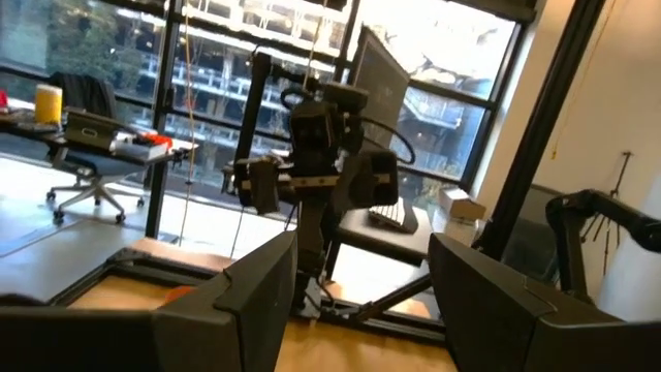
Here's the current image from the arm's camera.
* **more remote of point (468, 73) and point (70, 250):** point (468, 73)
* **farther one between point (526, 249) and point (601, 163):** point (601, 163)
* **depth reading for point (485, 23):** 3.30 m
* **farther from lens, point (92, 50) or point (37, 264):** point (92, 50)
